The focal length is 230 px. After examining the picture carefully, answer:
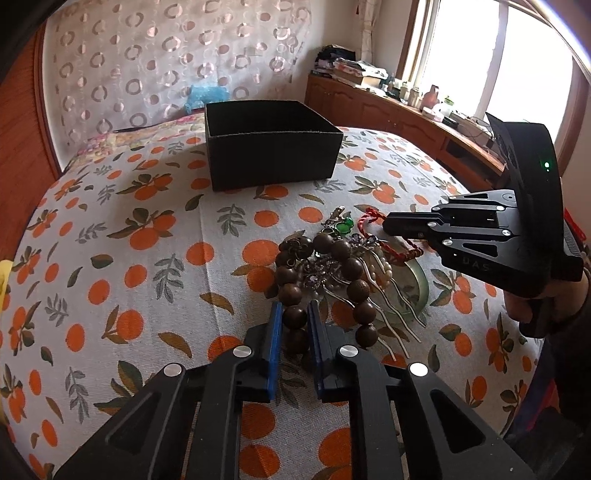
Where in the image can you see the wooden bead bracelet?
[355,270]

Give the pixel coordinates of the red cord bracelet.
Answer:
(369, 218)

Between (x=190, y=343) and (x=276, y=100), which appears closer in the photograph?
(x=190, y=343)

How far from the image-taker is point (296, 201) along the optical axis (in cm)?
20.5

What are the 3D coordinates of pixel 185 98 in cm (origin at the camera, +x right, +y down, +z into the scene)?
(-93.2, -130.0, 143.7)

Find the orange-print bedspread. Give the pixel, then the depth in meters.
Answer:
(148, 266), 0.138 meters

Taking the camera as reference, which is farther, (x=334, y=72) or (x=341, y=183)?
(x=334, y=72)

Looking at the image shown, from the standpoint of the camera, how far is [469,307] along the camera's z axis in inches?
6.09

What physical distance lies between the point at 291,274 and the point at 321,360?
0.065 meters

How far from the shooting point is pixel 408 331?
136mm

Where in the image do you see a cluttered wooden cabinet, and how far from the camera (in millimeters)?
(406, 118), 1122 millimeters

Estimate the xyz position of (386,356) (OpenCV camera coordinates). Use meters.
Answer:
(0.057, 0.065, 0.123)

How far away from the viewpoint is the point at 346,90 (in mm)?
1447

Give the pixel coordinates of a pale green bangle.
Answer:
(421, 292)

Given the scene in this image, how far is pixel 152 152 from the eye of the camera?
0.785 feet

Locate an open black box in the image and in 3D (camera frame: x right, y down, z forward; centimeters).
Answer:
(272, 163), at (-2.1, -8.0, 19.5)

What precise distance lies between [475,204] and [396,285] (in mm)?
112

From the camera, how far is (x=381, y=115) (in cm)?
128.4

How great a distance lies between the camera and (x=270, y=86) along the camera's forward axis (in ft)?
5.446

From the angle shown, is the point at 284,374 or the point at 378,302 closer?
the point at 284,374

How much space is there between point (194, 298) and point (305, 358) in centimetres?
7.6

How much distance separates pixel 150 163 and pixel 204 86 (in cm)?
188.4

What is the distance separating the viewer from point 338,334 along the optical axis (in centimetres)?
9.1
